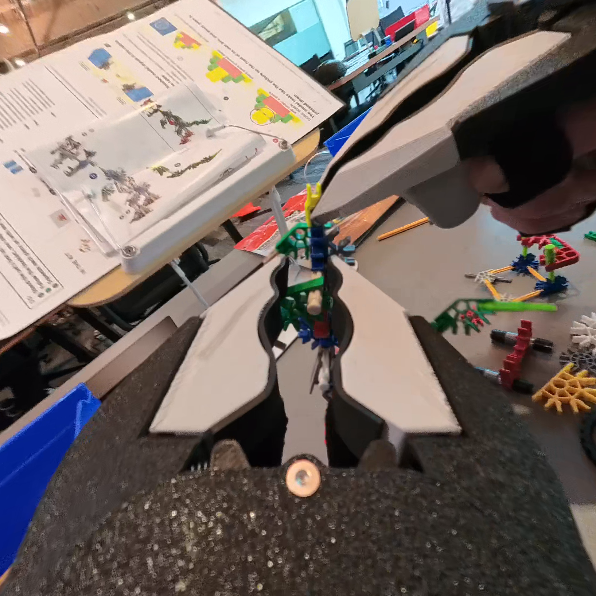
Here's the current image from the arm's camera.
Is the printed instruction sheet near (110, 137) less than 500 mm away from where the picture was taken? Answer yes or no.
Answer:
yes
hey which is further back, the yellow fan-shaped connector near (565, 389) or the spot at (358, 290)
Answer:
the yellow fan-shaped connector near (565, 389)
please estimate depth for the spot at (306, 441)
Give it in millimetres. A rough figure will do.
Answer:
250 mm
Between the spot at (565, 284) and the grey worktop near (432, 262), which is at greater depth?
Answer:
the grey worktop near (432, 262)
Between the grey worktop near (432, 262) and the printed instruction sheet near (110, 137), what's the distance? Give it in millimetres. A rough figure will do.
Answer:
373 mm
